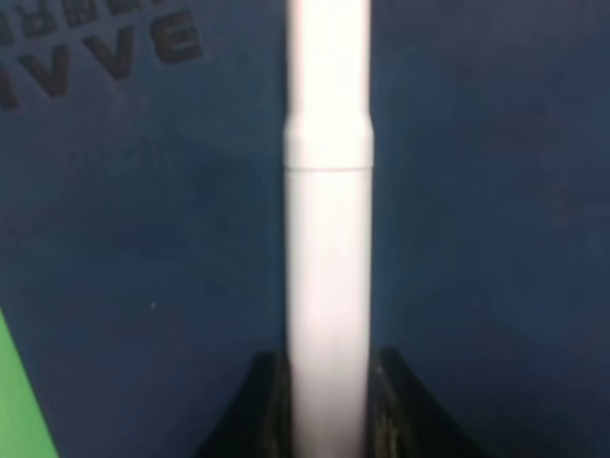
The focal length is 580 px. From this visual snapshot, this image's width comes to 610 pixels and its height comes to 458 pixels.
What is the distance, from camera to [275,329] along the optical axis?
130 millimetres

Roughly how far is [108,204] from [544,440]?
95mm

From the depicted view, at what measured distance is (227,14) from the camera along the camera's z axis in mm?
119

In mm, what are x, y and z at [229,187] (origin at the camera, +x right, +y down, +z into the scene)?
(-17, -9, 123)

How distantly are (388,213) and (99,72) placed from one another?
0.066 m

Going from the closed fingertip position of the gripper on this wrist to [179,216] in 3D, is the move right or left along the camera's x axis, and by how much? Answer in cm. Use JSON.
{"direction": "left", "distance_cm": 2.9}

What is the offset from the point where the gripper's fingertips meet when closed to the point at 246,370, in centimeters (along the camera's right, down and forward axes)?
(-1.6, 0.2, 1.1)

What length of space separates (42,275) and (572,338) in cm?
11.7

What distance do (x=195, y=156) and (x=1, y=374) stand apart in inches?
2.56

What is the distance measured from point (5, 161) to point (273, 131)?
2.14 inches

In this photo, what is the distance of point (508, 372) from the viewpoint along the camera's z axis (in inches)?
5.25

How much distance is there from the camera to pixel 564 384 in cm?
13.5

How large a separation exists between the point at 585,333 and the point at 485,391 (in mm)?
26

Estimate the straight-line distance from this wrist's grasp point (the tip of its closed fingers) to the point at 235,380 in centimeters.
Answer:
2.2

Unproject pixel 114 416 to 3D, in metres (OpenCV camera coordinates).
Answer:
(-0.031, 0.030, 0.093)

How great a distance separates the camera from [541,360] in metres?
0.134

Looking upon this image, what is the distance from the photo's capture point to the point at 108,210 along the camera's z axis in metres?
0.122

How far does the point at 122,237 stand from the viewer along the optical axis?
123mm

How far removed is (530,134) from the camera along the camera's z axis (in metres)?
0.128

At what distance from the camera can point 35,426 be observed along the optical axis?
0.133 metres

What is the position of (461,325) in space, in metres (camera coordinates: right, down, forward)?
(0.035, 0.022, 0.132)
